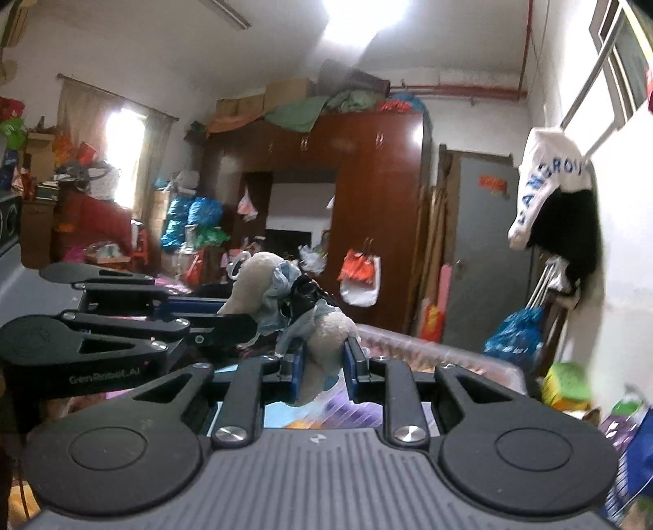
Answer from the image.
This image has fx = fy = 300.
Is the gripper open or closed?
The gripper in the foreground looks open.
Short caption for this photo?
Cluttered room with a large wooden wardrobe
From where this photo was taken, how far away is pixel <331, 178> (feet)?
Around 10.0 ft.
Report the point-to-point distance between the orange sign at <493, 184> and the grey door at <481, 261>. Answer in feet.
My estimate is 2.4 ft.
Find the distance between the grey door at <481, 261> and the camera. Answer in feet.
About 8.1 ft.
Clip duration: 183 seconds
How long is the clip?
The clip lasts 183 seconds.
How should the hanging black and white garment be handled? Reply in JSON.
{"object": "hanging black and white garment", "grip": "gently pinch the fabric", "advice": "lift it free before pulling away, to avoid snagging"}
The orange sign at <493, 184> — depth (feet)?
7.9 ft or so.
